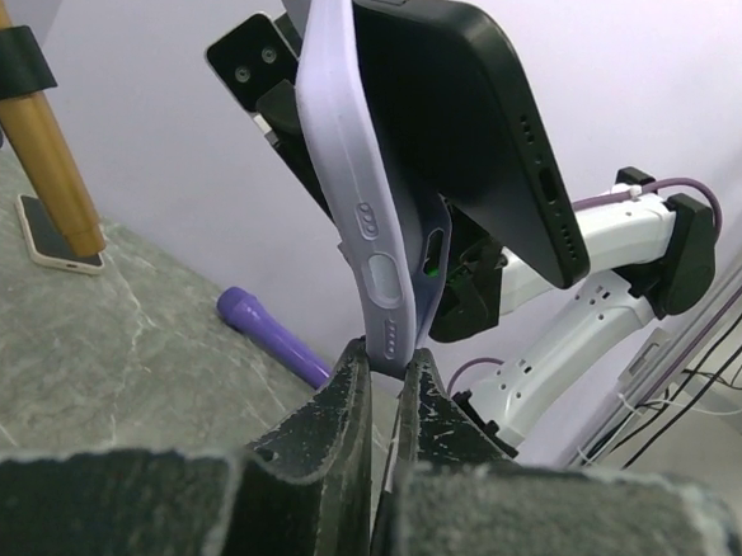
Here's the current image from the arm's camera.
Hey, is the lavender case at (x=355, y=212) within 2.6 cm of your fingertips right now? No
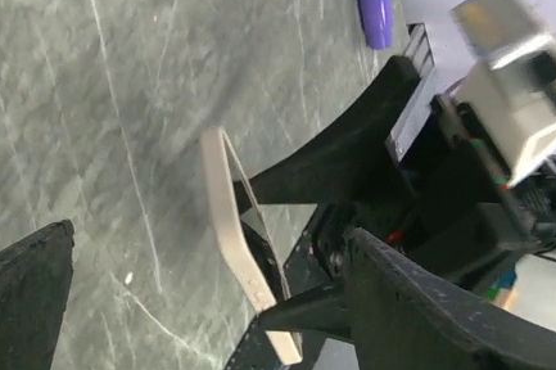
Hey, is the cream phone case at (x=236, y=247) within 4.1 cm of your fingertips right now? No
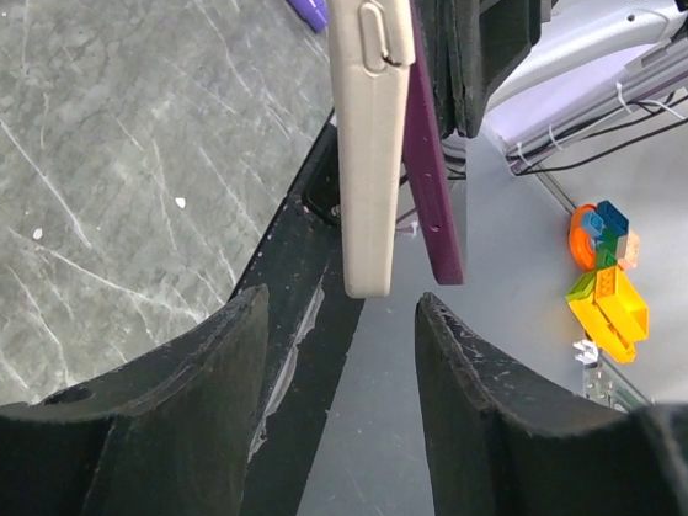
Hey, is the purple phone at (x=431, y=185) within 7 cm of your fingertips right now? Yes
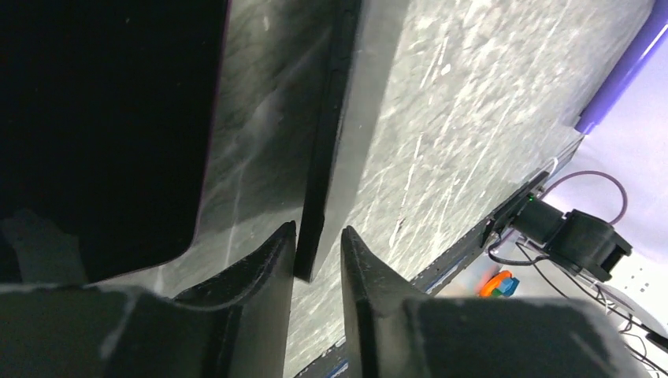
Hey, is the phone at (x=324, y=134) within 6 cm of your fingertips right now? Yes
